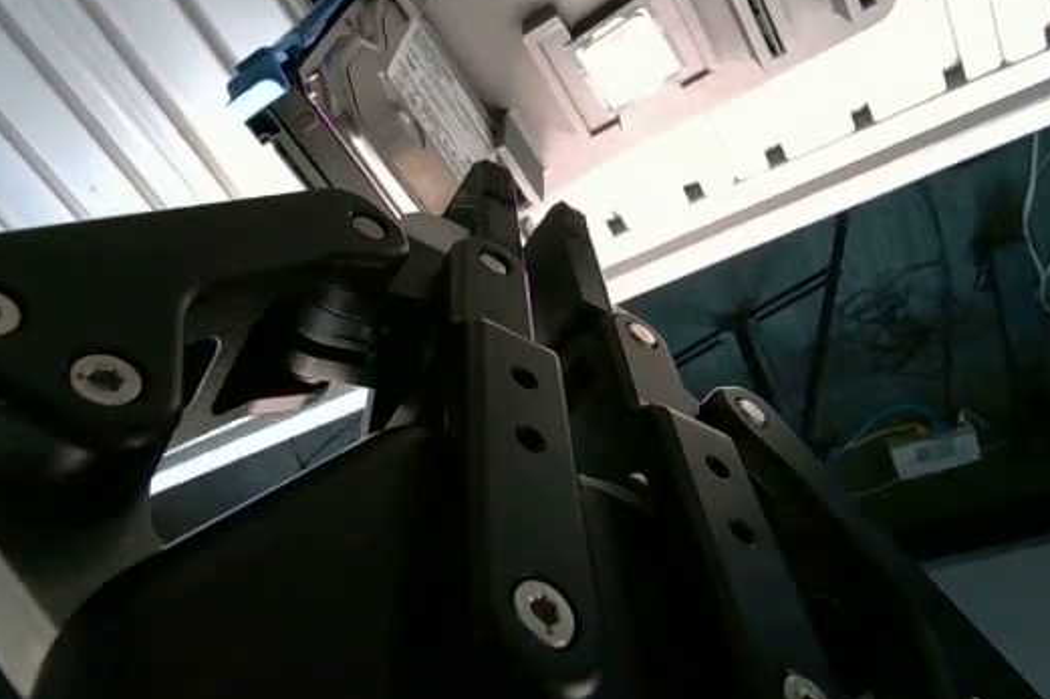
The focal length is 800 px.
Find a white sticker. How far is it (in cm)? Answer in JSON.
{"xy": [932, 454], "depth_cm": 156.2}
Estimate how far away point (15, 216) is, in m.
0.412
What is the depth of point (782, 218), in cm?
38.6
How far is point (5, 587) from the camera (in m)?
0.065
